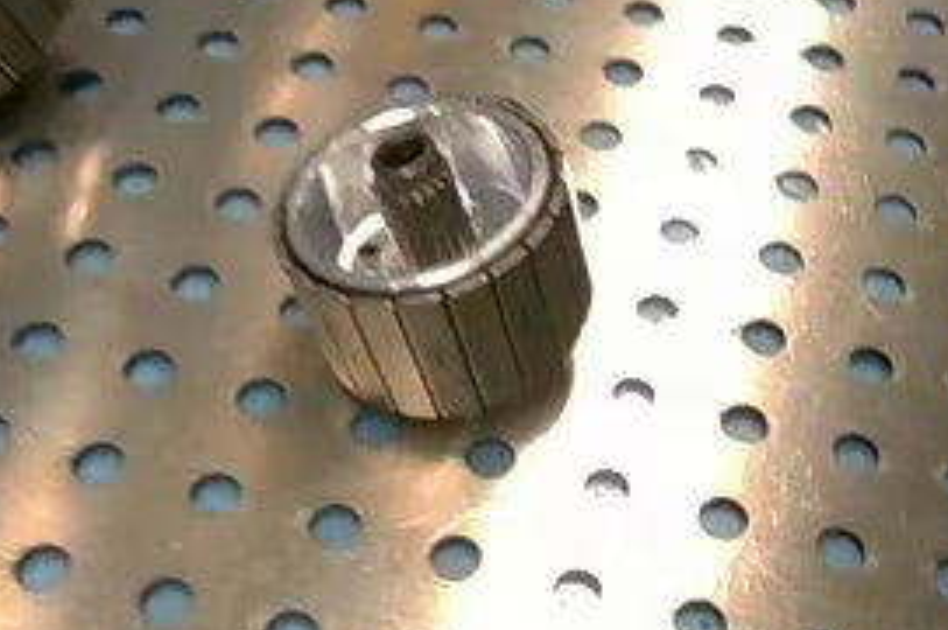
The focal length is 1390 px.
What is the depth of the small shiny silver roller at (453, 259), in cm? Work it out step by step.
Real size ≈ 3.4 cm
Edge pixels: (299, 290), (574, 235)
Size in the image = √((574 - 299)² + (290 - 235)²) = 280 px
Distance from the camera = focal length × real size / size in the image = 1390 × 3.4 / 280 = 16.9 cm
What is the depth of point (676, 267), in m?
0.199
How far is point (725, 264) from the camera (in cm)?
20.0
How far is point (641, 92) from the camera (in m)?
0.223
